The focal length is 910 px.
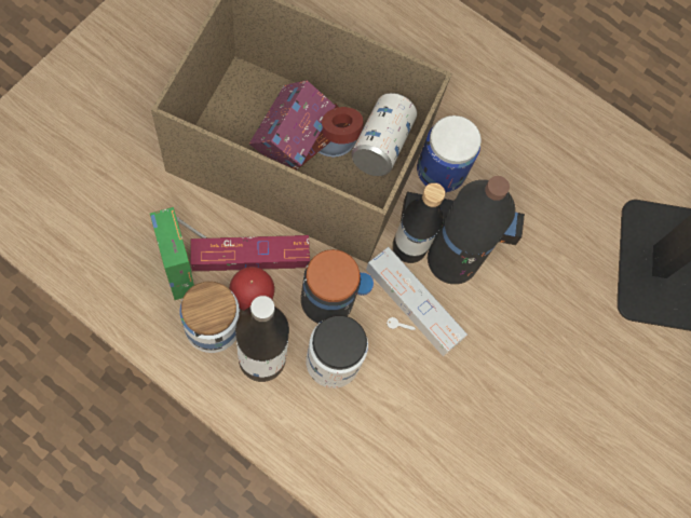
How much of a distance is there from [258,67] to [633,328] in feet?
2.58

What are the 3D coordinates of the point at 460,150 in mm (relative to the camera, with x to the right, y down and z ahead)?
(184, -174, 1469)

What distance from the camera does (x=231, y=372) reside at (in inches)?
56.96

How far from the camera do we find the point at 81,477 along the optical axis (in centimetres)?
198.0

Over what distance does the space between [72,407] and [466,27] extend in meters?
1.18

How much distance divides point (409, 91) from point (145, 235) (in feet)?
1.63

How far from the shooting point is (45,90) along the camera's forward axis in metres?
1.58

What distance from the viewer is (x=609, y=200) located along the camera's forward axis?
5.265ft

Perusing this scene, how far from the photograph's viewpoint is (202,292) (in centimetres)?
136.5

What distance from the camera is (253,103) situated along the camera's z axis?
160.2cm

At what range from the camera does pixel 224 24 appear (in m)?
1.48

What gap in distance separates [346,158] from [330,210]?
21.7cm

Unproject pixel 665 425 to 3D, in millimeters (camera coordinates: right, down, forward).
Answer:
(513, 267, 1482)

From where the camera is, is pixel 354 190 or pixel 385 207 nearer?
pixel 385 207

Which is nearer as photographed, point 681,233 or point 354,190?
point 681,233

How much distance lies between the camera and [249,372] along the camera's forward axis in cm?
140.1
